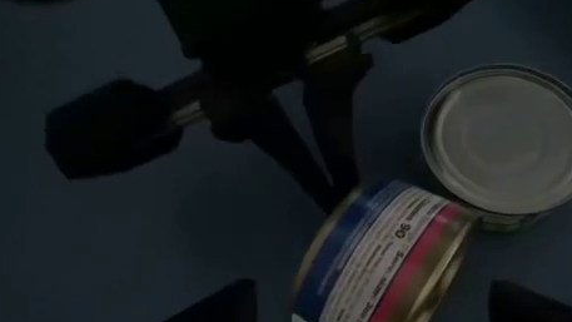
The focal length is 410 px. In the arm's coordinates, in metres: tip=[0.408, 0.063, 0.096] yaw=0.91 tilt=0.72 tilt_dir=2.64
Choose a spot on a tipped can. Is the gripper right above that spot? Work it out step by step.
Tipped can: pixel (378, 282)
Where the gripper would land: (377, 306)
Error right in the picture ≈ 0.001 m
Error up in the picture ≈ 0.008 m
Picture right, in the arm's axes = (cos(yaw), sin(yaw)) = (cos(0.91), sin(0.91)) = (0.614, 0.790)
Picture up, in the arm's axes = (-sin(yaw), cos(yaw)) = (-0.790, 0.614)
Move = error right × picture right + error up × picture up = 0.001 × (0.614, 0.790) + 0.008 × (-0.790, 0.614) = (-0.006, 0.006) m
New position = tip + move = (0.408, 0.063) + (-0.006, 0.006) = (0.402, 0.069) m
Distance to move = √((-0.006)² + 0.006²) = 0.008 m
Lined up (within 0.02 m)? 0.008 < 0.02, so yes
